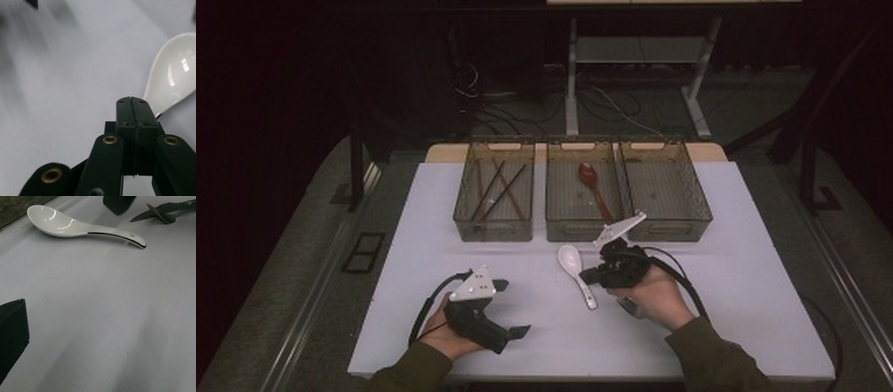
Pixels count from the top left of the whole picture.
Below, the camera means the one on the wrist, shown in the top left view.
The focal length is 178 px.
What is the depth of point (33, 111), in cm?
16.5
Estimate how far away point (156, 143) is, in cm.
6.9
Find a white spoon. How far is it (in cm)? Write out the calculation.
Pixel: (180, 73)
Edges: (159, 50), (193, 91)
Size in pixels = √((193 - 159)² + (91 - 50)²) = 53 px
True size ≈ 4.2 cm
Depth = focal length × true size / size in pixels = 178 × 4.2 / 53 = 14.1 cm
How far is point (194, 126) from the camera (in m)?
0.13
